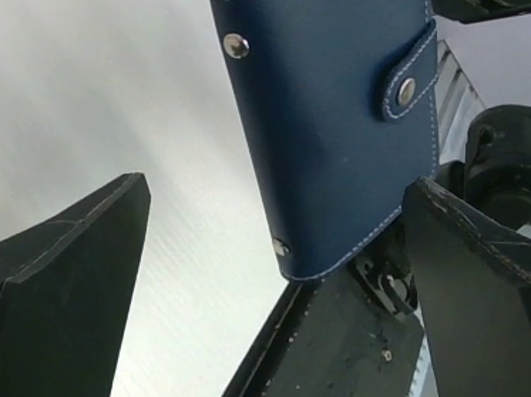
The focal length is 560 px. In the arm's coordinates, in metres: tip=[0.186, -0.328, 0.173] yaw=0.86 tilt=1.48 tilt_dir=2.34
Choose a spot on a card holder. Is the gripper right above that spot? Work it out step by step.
Card holder: pixel (322, 12)
Going straight down, the gripper lands at: (24, 303)
Offset right in the image ≈ -0.010 m (measured parallel to the ground, though from here the point appears right of the landing spot)
Offset up in the image ≈ 0.038 m
Image right, in the arm's axes = (cos(yaw), sin(yaw)) = (cos(0.86), sin(0.86)) = (0.652, 0.758)
Image up, in the arm's axes = (-sin(yaw), cos(yaw)) = (-0.758, 0.652)
Move = offset right · image right + offset up · image up = -0.010 · (0.652, 0.758) + 0.038 · (-0.758, 0.652) = (-0.035, 0.017) m
Target = tip + move = (0.186, -0.328) + (-0.035, 0.017) = (0.151, -0.311) m
Length of the move = √((-0.035)² + 0.017²) = 0.039 m
Lined up (within 0.02 m)? 0.039 ≥ 0.02, so no
